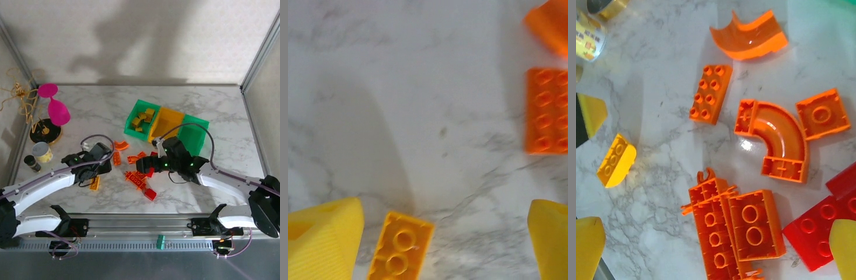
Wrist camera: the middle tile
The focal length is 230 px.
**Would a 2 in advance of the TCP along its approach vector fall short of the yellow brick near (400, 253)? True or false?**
false

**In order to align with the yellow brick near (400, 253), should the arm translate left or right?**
left

